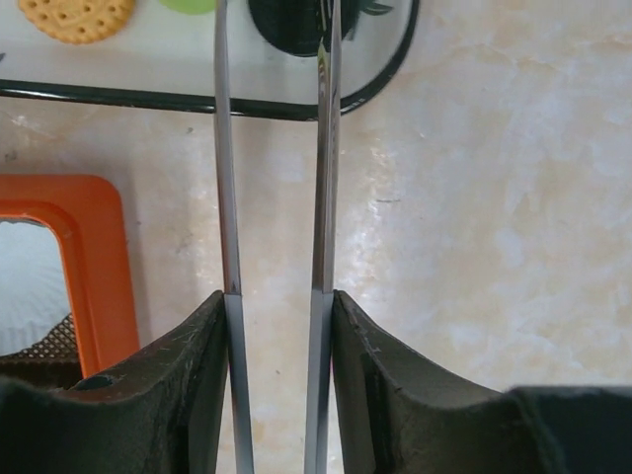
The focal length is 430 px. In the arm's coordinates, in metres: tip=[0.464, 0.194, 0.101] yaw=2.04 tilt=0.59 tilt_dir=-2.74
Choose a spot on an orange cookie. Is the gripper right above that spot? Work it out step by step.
Orange cookie: at (79, 22)
Spot straight below the gripper: (278, 237)
Error right in the picture: about -0.081 m
Error up in the picture: about 0.098 m
Picture right, in the arm's axes = (cos(yaw), sin(yaw)) = (cos(2.04), sin(2.04)) = (-0.452, 0.892)
Picture up, in the arm's axes = (-sin(yaw), cos(yaw)) = (-0.892, -0.452)
Move = error right * picture right + error up * picture up = -0.081 * (-0.452, 0.892) + 0.098 * (-0.892, -0.452) = (-0.051, -0.117) m
Target = tip + move = (0.464, 0.194) + (-0.051, -0.117) = (0.413, 0.077) m
Distance to move = sqrt((-0.051)^2 + (-0.117)^2) = 0.128 m
Lined up (within 0.02 m)? 0.128 >= 0.02, so no
